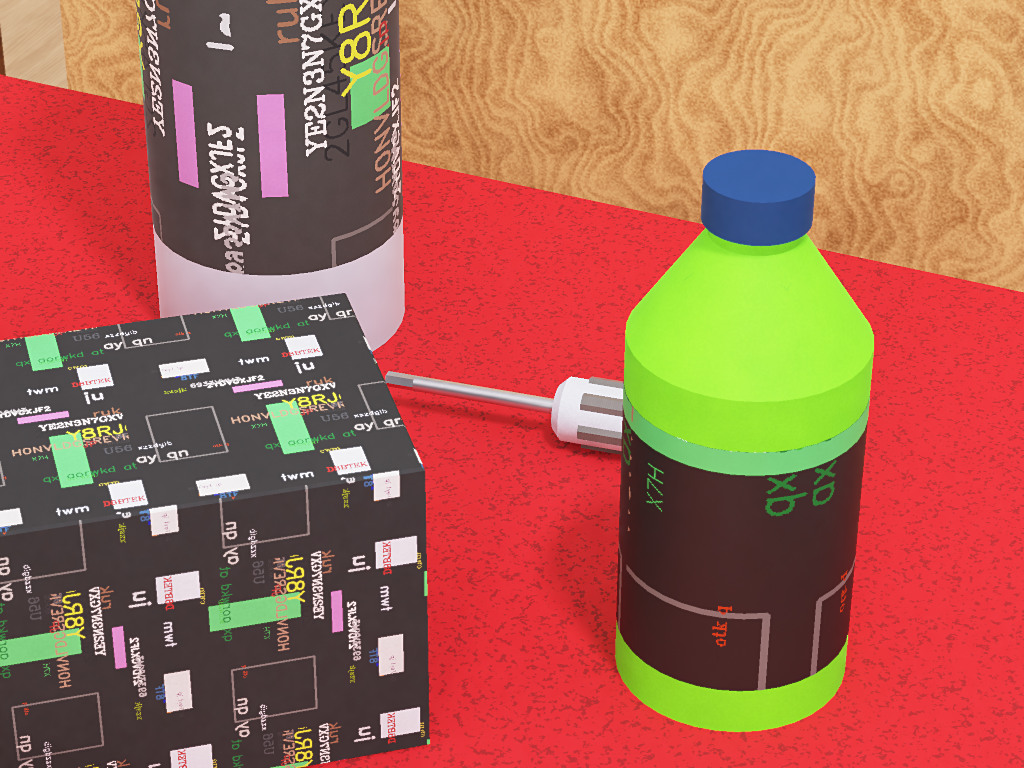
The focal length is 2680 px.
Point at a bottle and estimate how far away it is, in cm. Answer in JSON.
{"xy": [742, 462], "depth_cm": 72.0}
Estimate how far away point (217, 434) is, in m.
0.726
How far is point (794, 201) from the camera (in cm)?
70.2
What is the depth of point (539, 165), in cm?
127.2
